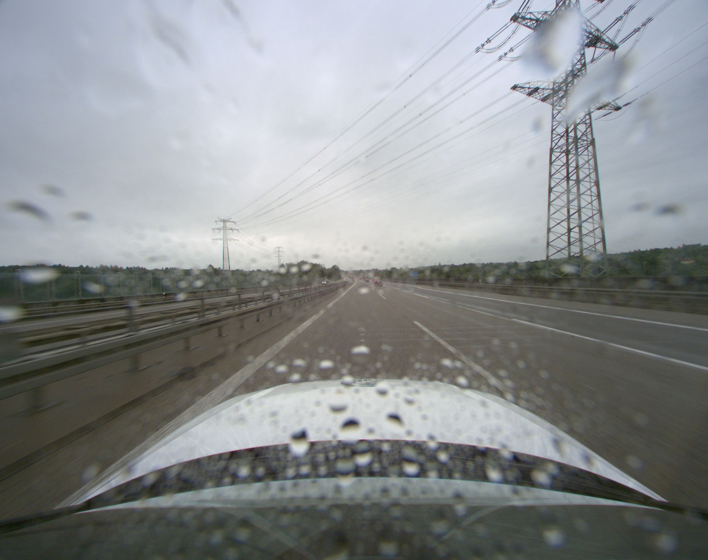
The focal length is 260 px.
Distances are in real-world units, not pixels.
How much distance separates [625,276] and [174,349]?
21793 mm

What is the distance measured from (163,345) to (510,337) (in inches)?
299

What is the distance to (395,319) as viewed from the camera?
1013 cm

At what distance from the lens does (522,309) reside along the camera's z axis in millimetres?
12576

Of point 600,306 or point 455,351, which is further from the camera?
point 600,306

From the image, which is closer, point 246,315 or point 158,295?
point 246,315

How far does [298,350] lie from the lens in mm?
5911

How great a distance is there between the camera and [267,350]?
607 cm

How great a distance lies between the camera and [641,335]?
6718mm

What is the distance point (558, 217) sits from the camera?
4927 centimetres

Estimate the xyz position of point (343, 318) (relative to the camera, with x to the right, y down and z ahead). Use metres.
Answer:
(-0.63, 1.60, 10.64)

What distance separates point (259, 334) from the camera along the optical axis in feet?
24.5

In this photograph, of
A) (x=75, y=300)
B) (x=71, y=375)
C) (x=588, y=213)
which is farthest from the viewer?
(x=588, y=213)

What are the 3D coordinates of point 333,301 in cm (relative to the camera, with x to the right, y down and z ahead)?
(-185, 168, 1958)

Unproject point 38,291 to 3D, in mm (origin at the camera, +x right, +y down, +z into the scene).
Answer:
(-25171, 1007, 20817)

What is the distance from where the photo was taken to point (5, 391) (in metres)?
2.56

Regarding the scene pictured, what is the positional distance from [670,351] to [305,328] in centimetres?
854

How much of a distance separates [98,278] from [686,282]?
1690 inches

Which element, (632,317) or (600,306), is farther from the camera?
(600,306)

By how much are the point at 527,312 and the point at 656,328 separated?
4.03 m

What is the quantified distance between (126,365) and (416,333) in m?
6.43

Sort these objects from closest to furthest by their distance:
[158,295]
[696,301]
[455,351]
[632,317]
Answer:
[455,351] < [632,317] < [696,301] < [158,295]

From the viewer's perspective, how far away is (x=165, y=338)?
185 inches
